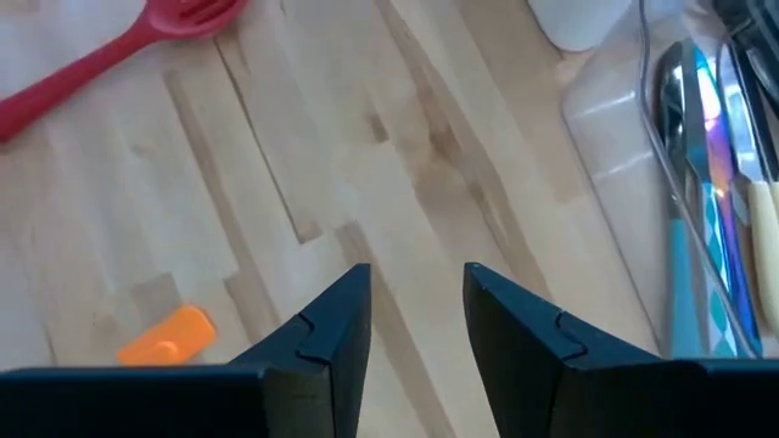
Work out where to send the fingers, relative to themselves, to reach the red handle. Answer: 0.248 meters to the left / 0.036 meters up / 0.180 meters forward
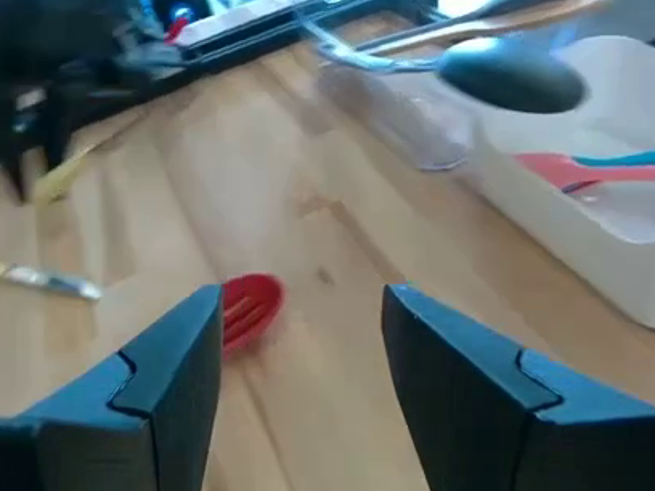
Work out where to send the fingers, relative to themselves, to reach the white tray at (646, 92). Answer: 0.271 meters to the right / 0.011 meters up / 0.296 meters forward
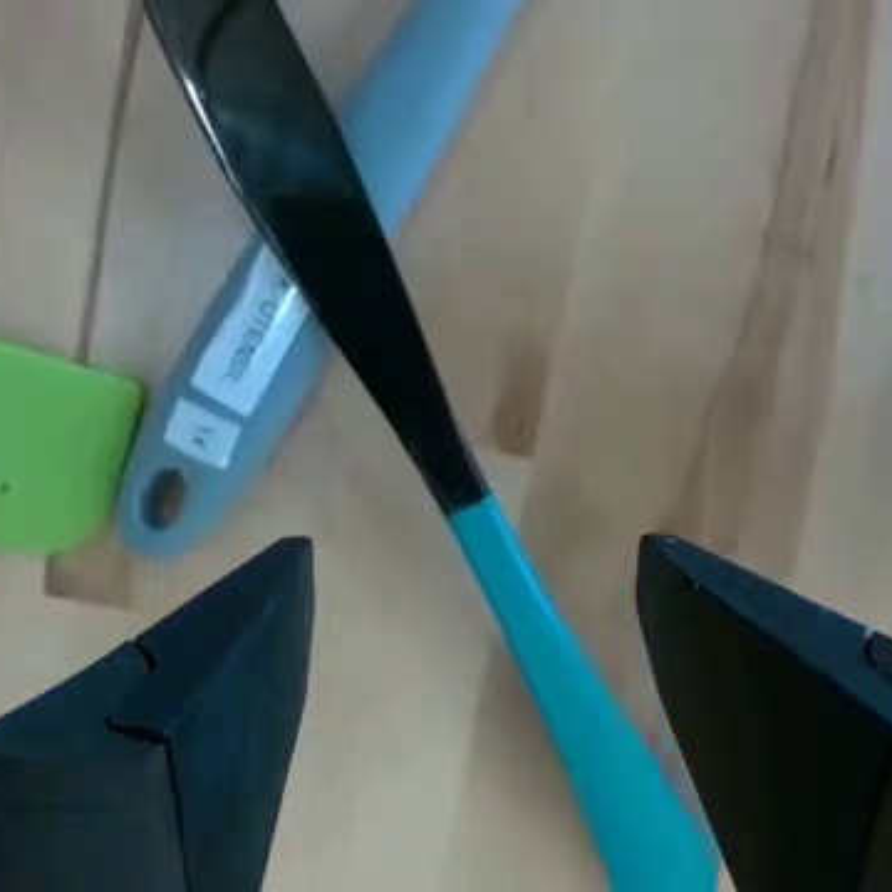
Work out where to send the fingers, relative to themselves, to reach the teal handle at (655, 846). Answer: 0.037 meters to the right / 0.075 meters down / 0.025 meters forward
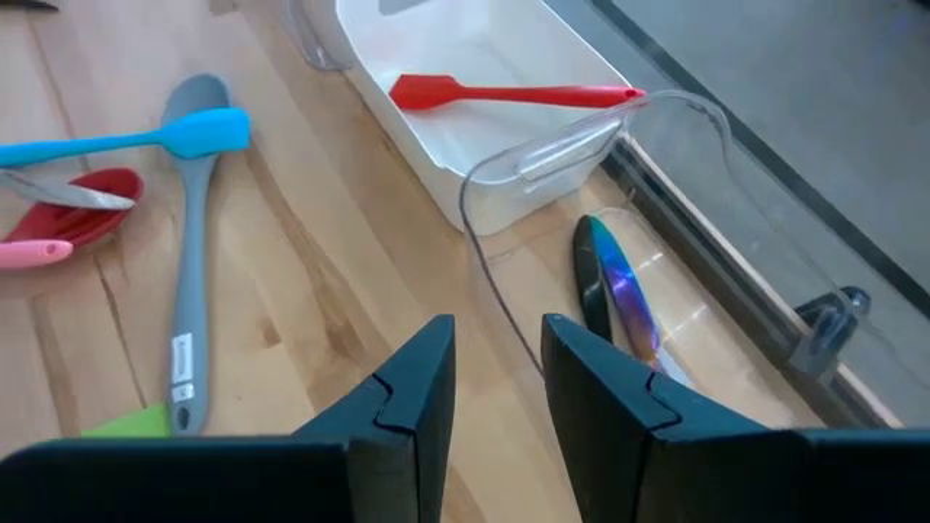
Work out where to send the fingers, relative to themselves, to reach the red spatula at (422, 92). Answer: 0.043 meters to the left / 0.047 meters up / 0.299 meters forward
